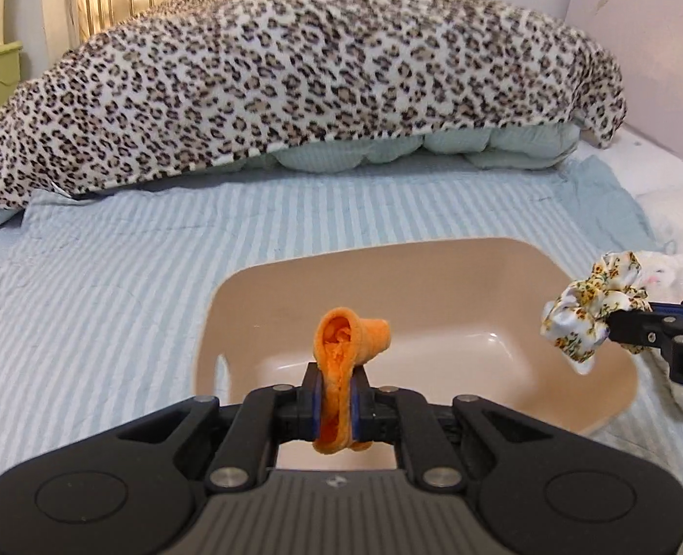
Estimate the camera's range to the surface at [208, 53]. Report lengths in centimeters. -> 51.5
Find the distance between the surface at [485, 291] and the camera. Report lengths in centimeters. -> 35.7
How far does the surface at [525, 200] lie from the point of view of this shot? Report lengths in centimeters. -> 60.9
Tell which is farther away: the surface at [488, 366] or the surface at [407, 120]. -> surface at [407, 120]
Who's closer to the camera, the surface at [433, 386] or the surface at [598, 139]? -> surface at [433, 386]
